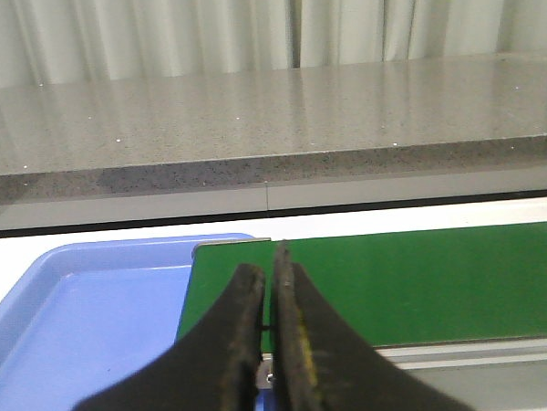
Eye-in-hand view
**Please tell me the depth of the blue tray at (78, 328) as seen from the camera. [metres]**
0.456 m

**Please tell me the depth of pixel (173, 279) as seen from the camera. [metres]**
0.516 m

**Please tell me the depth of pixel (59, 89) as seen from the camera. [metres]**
1.137 m

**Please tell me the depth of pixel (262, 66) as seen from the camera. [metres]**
1.136 m

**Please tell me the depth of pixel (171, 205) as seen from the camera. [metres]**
0.632 m

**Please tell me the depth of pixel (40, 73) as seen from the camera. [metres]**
1.172 m

